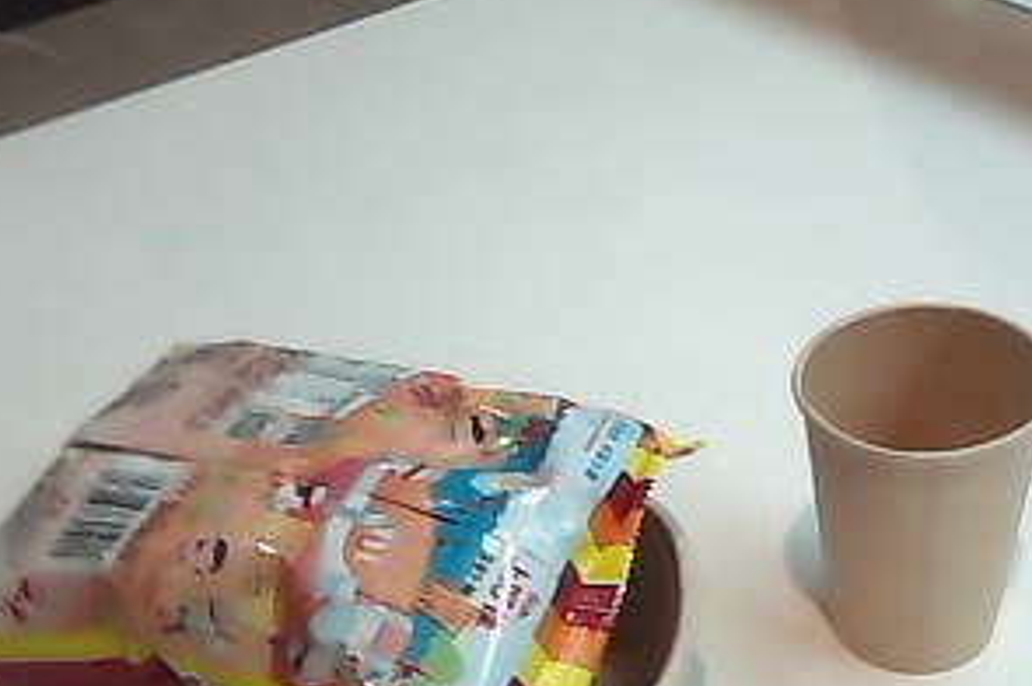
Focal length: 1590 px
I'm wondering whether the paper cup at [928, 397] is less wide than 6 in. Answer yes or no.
yes

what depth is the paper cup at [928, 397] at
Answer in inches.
around 18.9 in

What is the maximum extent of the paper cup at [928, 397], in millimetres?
around 109 mm

